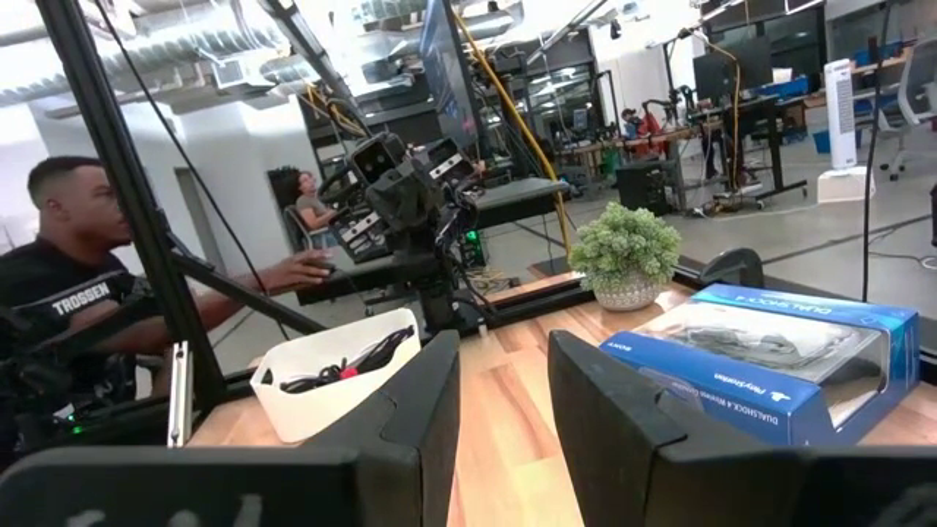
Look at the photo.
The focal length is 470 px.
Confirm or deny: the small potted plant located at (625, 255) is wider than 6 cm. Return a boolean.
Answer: True
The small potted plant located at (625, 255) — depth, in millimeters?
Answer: 615 mm.
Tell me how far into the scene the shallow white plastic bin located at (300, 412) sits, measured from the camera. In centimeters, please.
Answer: 51.8 cm.
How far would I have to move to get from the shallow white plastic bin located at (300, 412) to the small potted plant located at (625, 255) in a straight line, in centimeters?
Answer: 43.8 cm.
